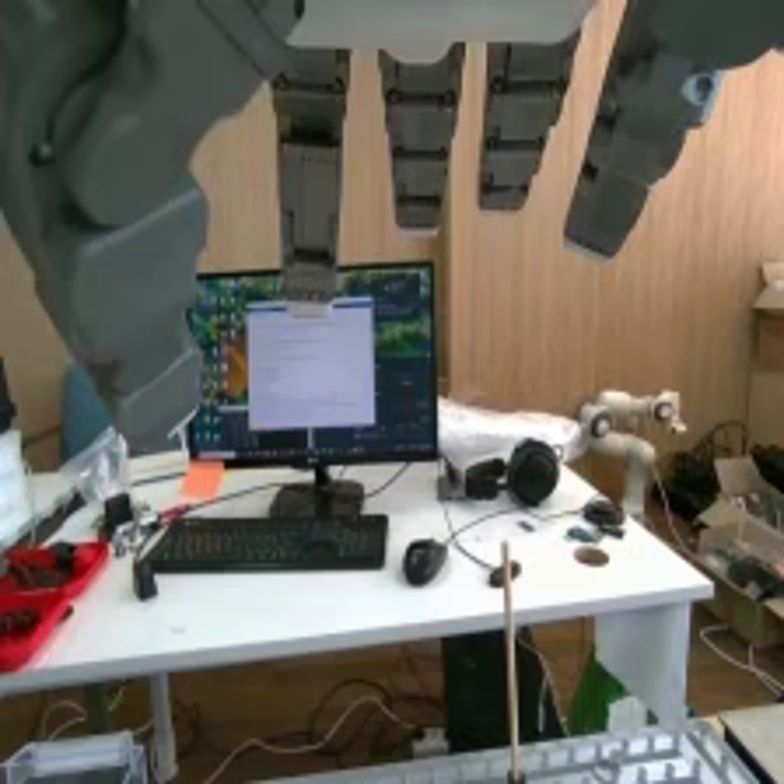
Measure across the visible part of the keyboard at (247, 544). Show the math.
Real span ≈ 43.1 cm
Opposite edges: (155, 547), (382, 542)
Span in the image = √((382 − 155)² + (547 − 542)²) = 227 px
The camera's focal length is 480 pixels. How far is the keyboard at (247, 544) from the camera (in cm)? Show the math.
Depth = focal length × real span / span in the image = 480 × 43.1 / 227 = 91.1 cm
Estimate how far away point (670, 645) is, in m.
0.775
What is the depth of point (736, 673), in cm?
187.6
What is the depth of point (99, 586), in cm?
81.6
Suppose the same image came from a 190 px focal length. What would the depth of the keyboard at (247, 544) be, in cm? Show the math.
Depth = focal length × real span / span in the image = 190 × 43.1 / 227 = 36.1 cm
